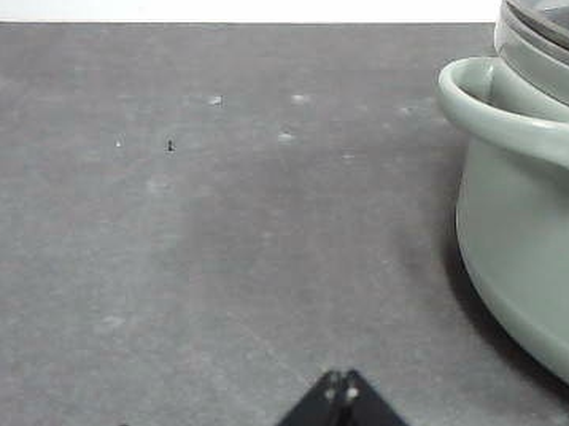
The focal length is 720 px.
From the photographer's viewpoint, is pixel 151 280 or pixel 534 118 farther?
pixel 151 280

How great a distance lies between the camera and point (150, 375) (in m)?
0.299

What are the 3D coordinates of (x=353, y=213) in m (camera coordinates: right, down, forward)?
(0.040, 0.000, 0.412)

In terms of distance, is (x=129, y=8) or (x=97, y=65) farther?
(x=129, y=8)

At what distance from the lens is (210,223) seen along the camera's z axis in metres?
0.402

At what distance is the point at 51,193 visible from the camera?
0.432 metres

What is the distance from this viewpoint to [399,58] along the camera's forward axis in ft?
2.128

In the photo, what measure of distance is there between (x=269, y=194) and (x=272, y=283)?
89 millimetres

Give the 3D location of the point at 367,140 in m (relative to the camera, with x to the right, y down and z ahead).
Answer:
(0.058, -0.050, 0.497)

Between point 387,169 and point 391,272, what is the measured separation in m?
0.116

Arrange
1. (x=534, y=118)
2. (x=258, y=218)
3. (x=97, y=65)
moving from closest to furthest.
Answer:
1. (x=534, y=118)
2. (x=258, y=218)
3. (x=97, y=65)

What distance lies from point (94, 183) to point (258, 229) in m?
0.111

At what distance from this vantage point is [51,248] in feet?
1.251

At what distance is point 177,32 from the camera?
2.297ft

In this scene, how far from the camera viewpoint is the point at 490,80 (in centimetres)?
27.2

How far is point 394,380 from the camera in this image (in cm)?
29.4

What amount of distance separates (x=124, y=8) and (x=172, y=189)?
36.0 centimetres

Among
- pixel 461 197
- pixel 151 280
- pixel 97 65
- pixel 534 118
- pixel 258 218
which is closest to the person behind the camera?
pixel 534 118

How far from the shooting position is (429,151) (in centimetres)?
48.2

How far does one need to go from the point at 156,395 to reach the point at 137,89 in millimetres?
334

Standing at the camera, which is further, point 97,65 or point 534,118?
point 97,65

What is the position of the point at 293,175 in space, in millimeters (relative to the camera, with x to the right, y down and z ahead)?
(6, -23, 451)

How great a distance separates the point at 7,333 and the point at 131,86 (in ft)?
0.973
